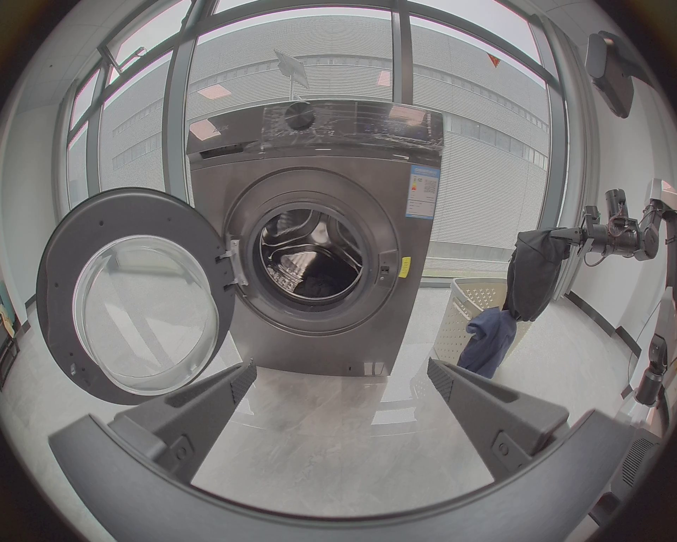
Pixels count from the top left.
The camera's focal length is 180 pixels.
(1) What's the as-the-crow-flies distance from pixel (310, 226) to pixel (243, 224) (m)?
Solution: 0.288
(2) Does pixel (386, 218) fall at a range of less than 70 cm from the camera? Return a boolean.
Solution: true
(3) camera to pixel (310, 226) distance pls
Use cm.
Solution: 65.9
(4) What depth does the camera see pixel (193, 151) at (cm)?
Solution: 30.6
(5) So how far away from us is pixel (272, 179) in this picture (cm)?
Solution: 35.3
